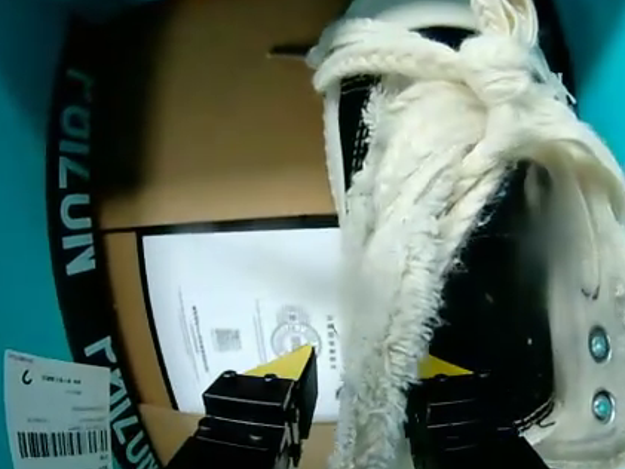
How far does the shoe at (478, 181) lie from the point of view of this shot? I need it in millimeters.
Depth: 55 millimeters.
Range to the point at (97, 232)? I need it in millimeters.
It's 157 millimeters away.
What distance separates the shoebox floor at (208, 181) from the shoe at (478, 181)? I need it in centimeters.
~12.5 centimeters
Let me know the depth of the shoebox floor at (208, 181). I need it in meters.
Roughly 0.147 meters.
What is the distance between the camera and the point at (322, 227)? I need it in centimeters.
14.3 centimeters.
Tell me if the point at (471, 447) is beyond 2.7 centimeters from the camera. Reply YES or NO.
YES
